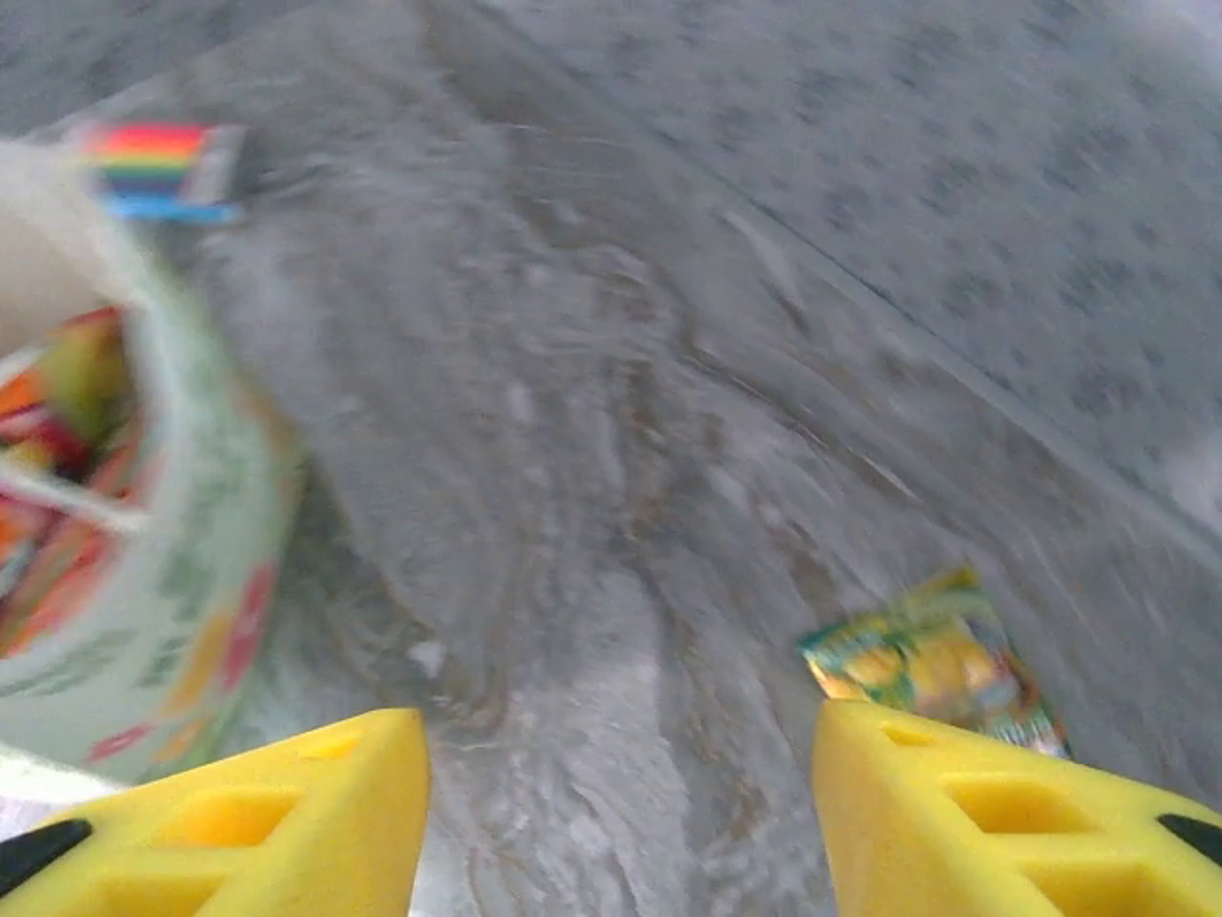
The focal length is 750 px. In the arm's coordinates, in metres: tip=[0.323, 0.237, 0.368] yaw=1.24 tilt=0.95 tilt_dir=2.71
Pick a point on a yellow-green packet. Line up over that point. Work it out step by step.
Yellow-green packet: at (932, 661)
Spot straight below the gripper: (539, 839)
Gap right in the picture ≈ 0.216 m
Gap up in the picture ≈ 0.084 m
Picture right, in the arm's axes = (cos(yaw), sin(yaw)) = (cos(1.24), sin(1.24)) = (0.325, 0.946)
Picture up, in the arm's axes = (-sin(yaw), cos(yaw)) = (-0.946, 0.325)
Move = gap right × picture right + gap up × picture up = 0.216 × (0.325, 0.946) + 0.084 × (-0.946, 0.325) = (-0.009, 0.232) m
Goal = tip + move = (0.323, 0.237) + (-0.009, 0.232) = (0.314, 0.469) m
Distance to move = √((-0.009)² + 0.232²) = 0.232 m
Already lined up (within 0.02 m)? 0.232 ≥ 0.02, so no
